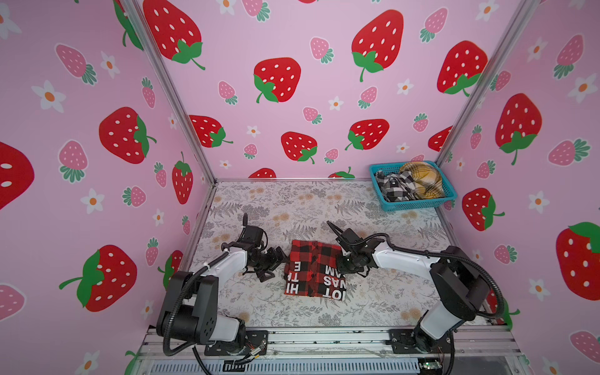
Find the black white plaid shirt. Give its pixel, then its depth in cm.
(394, 188), 106.4 cm
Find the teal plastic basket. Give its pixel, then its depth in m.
(450, 195), 1.063 m
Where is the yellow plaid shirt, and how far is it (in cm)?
(428, 179), 108.1 cm
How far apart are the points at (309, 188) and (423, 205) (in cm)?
56.3
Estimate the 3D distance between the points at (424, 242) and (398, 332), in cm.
40.4
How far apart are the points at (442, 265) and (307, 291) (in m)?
0.482
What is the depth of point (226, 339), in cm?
60.2
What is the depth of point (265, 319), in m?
0.803
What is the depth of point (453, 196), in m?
1.041
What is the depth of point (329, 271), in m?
0.875
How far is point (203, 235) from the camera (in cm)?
102.0
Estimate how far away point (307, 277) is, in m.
0.848
